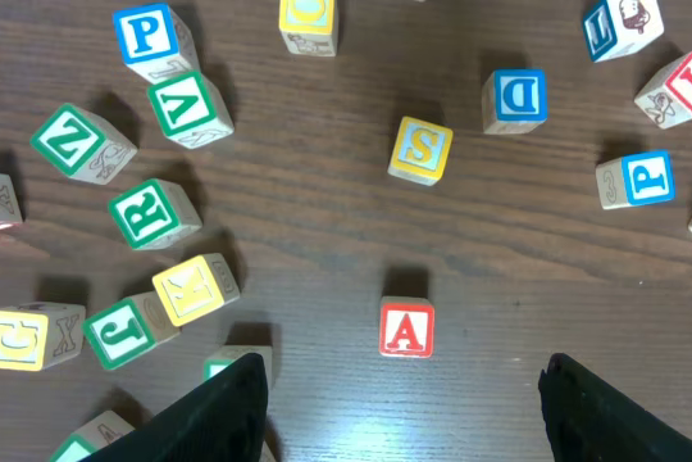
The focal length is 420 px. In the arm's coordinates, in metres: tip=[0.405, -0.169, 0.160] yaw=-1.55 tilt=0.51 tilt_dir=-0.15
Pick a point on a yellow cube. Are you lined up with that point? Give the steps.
Yellow cube: at (426, 139)
Spot straight below the gripper: (374, 297)
Offset right in the image ~ 0.027 m
Offset up in the image ~ 0.091 m
Image right, in the arm's axes = (cos(yaw), sin(yaw)) = (cos(-1.55), sin(-1.55)) = (0.021, -1.000)
Image up, in the arm's axes = (-sin(yaw), cos(yaw)) = (1.000, 0.021)
Move = offset right * image right + offset up * image up = 0.027 * (0.021, -1.000) + 0.091 * (1.000, 0.021) = (0.092, -0.025) m
Target = tip + move = (0.405, -0.169) + (0.092, -0.025) = (0.497, -0.194) m
Distance to move = sqrt(0.092**2 + (-0.025)**2) = 0.095 m
Lined up (within 0.02 m)? 0.095 >= 0.02, so no
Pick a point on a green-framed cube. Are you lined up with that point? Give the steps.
Green-framed cube: at (186, 98)
Spot straight below the gripper: (374, 297)
Offset right in the image ~ -0.105 m
Offset up in the image ~ 0.111 m
Image right, in the arm's axes = (cos(yaw), sin(yaw)) = (cos(-1.55), sin(-1.55)) = (0.021, -1.000)
Image up, in the arm's axes = (-sin(yaw), cos(yaw)) = (1.000, 0.021)
Move = offset right * image right + offset up * image up = -0.105 * (0.021, -1.000) + 0.111 * (1.000, 0.021) = (0.109, 0.107) m
Target = tip + move = (0.405, -0.169) + (0.109, 0.107) = (0.514, -0.062) m
Distance to move = sqrt(0.109**2 + 0.107**2) = 0.153 m
Lined up (within 0.02 m)? 0.153 >= 0.02, so no
